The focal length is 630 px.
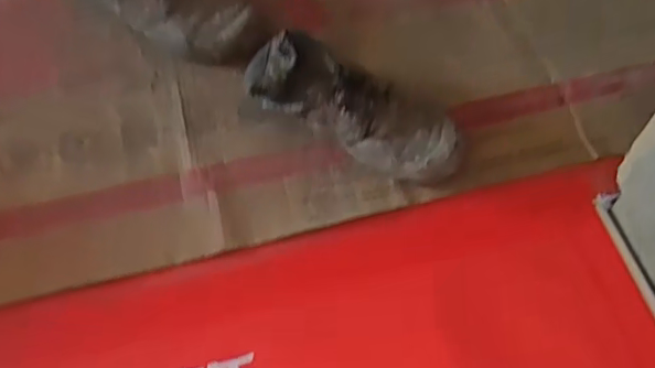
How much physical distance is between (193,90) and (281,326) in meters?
0.310

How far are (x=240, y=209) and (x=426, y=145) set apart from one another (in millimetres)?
203

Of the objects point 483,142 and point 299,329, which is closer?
point 299,329

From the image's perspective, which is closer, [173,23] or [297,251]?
[297,251]

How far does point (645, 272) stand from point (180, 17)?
0.575 meters

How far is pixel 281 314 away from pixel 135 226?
0.186 metres

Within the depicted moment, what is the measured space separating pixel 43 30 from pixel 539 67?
0.608 m

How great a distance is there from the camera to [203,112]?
730 millimetres

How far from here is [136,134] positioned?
0.714 meters

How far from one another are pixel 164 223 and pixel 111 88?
197 mm

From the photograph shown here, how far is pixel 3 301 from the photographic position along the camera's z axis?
625mm

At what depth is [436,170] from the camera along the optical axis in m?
0.645

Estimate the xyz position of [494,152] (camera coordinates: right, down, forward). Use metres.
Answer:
(0.180, -0.034, 0.681)

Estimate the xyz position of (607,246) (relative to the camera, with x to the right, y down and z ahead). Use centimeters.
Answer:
(28.5, 6.4, 64.3)

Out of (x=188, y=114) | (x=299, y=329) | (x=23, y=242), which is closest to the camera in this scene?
(x=299, y=329)

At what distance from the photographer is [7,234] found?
0.654m

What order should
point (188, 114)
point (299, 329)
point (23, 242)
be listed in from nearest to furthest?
point (299, 329)
point (23, 242)
point (188, 114)

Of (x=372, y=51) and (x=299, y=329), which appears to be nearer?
(x=299, y=329)

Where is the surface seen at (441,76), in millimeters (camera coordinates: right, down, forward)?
(137, -129, 757)

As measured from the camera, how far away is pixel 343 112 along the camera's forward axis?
63.6cm

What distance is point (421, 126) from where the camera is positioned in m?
0.651

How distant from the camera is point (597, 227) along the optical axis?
2.141 ft

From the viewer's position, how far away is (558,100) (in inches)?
28.07
